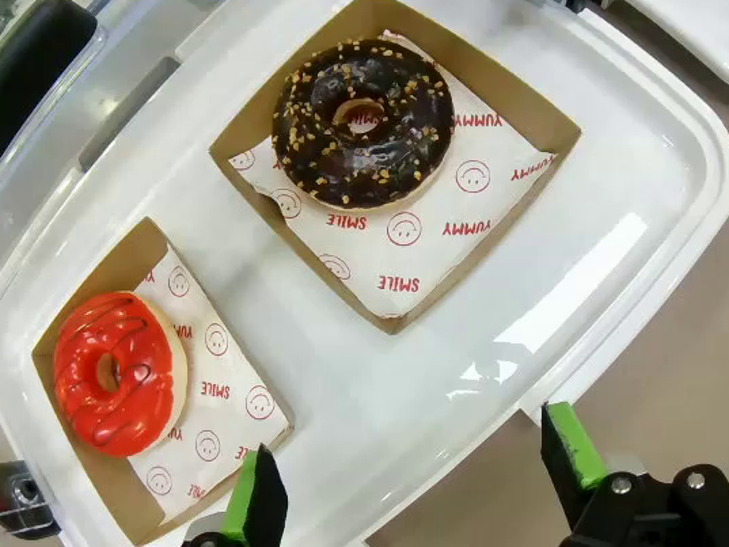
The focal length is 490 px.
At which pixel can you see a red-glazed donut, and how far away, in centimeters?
[116,372], 23.7 centimeters

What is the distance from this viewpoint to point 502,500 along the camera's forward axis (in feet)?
0.750

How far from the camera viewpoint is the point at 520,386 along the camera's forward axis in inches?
8.93

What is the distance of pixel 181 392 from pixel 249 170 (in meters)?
0.122

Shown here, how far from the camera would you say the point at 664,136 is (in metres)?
0.235

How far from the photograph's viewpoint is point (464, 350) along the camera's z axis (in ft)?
0.773

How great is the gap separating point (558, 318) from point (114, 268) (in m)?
0.234

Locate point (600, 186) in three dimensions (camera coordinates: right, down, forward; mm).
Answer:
(127, -47, 241)

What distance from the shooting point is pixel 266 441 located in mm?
231

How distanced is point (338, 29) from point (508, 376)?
0.665 feet

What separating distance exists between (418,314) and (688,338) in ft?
0.528

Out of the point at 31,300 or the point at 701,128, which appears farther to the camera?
the point at 31,300

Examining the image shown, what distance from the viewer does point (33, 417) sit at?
0.247 metres

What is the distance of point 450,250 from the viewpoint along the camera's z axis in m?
0.243

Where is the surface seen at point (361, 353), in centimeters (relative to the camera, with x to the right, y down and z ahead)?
(-0.1, 3.9, 23.8)

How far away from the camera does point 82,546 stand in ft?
0.708
